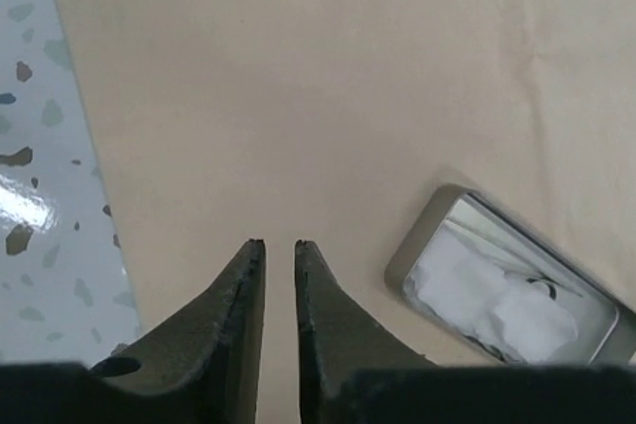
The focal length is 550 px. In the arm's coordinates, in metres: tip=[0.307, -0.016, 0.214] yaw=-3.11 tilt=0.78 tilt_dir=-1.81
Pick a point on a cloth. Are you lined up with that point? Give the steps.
Cloth: pixel (329, 13)
Spot straight below the gripper: (210, 165)
Offset right in the picture ~ 0.075 m
Offset up in the picture ~ 0.095 m
Picture right, in the arm's axes = (cos(yaw), sin(yaw)) = (cos(-3.11), sin(-3.11)) = (-1.000, -0.032)
Picture up, in the arm's axes = (-sin(yaw), cos(yaw)) = (0.032, -1.000)
Move = offset right * picture right + offset up * picture up = 0.075 * (-1.000, -0.032) + 0.095 * (0.032, -1.000) = (-0.072, -0.097) m
Target = tip + move = (0.307, -0.016) + (-0.072, -0.097) = (0.235, -0.113) m
Distance to move = sqrt((-0.072)**2 + (-0.097)**2) = 0.121 m
Lined up (within 0.02 m)? 0.121 >= 0.02, so no
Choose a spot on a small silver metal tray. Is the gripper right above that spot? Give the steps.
Small silver metal tray: pixel (470, 268)
Spot straight below the gripper: (210, 165)
Offset right in the picture ~ 0.169 m
Offset up in the picture ~ -0.071 m
Picture right, in the arm's axes = (cos(yaw), sin(yaw)) = (cos(-3.11), sin(-3.11)) = (-1.000, -0.032)
Picture up, in the arm's axes = (-sin(yaw), cos(yaw)) = (0.032, -1.000)
Move = offset right * picture right + offset up * picture up = 0.169 * (-1.000, -0.032) + (-0.071) * (0.032, -1.000) = (-0.171, 0.066) m
Target = tip + move = (0.307, -0.016) + (-0.171, 0.066) = (0.136, 0.050) m
Distance to move = sqrt((-0.171)**2 + 0.066**2) = 0.183 m
Lined up (within 0.02 m)? 0.183 >= 0.02, so no
